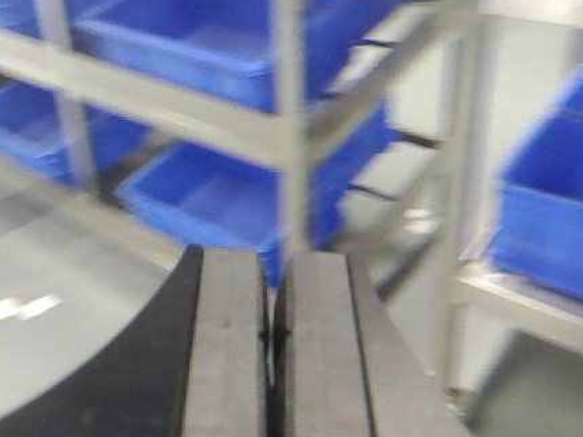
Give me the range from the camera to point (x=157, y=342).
0.087m
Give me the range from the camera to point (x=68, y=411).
0.071m
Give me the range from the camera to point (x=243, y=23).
1.572m
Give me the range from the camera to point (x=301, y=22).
1.046m
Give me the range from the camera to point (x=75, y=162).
1.699m
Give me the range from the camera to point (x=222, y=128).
1.272m
